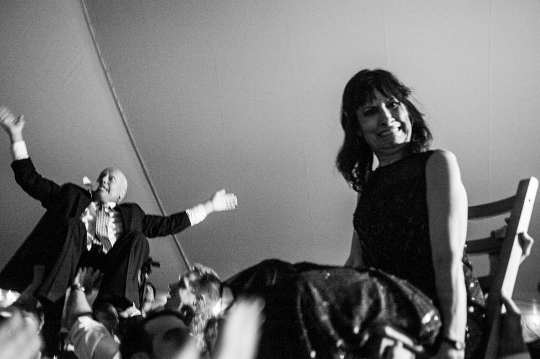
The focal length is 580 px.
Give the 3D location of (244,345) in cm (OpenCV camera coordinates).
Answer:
(-4, 24, 82)

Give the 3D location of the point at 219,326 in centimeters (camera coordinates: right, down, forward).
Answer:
(-9, 27, 105)

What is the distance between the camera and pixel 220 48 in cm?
316

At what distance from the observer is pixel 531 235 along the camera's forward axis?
2.97 m

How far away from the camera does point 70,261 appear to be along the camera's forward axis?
1948mm

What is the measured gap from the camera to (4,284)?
192 centimetres

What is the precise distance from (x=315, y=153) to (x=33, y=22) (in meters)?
1.69

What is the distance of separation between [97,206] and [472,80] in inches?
74.7

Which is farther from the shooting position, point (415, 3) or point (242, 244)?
point (242, 244)

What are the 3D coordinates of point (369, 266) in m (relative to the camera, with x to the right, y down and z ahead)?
(0.19, 0.17, 1.12)

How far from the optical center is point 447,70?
2.89 metres

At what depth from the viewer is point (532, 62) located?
9.02 feet

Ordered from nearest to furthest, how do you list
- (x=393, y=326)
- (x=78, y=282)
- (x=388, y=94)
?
(x=393, y=326) < (x=388, y=94) < (x=78, y=282)

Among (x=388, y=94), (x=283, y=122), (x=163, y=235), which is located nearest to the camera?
(x=388, y=94)

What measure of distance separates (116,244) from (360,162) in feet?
3.76

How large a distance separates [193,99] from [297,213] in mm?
884

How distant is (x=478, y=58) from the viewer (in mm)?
2824

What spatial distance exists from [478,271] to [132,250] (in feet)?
6.27

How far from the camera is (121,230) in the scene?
2.32 meters

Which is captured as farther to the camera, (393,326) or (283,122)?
(283,122)

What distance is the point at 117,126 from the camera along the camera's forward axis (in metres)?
3.33

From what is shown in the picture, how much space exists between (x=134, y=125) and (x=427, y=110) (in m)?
1.64
